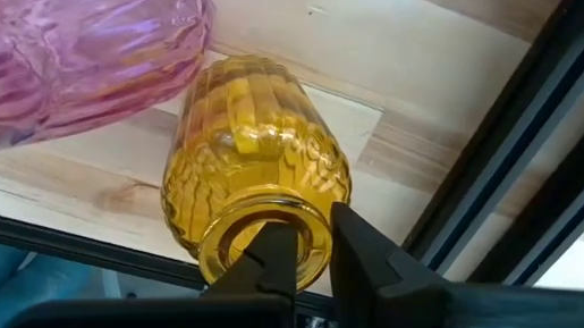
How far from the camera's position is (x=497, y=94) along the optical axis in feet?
0.603

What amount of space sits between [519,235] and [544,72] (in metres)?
0.099

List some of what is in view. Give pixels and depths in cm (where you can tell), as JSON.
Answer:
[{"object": "pink vase", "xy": [53, 45]}, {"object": "yellow vase", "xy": [257, 181], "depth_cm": 9.9}]

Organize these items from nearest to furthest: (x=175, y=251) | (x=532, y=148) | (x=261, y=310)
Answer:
(x=261, y=310), (x=532, y=148), (x=175, y=251)

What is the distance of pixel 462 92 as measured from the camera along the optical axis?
0.599 ft

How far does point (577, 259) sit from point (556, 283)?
20mm

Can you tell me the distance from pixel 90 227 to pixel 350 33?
18.2 centimetres

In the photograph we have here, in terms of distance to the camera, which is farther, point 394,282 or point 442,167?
point 442,167

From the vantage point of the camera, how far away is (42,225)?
0.211m

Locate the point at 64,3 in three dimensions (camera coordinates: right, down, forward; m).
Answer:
(-0.085, -0.060, 0.131)

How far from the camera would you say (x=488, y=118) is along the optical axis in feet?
0.614

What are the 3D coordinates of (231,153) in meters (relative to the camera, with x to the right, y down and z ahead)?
(-0.017, -0.003, 0.102)

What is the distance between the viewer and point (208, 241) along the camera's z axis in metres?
0.095

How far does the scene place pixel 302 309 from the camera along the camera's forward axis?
24.7 centimetres

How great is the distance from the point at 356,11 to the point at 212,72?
2.70 inches

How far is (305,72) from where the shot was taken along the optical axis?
17.4cm

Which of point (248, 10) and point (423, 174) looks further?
point (423, 174)

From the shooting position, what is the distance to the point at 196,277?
0.762 ft
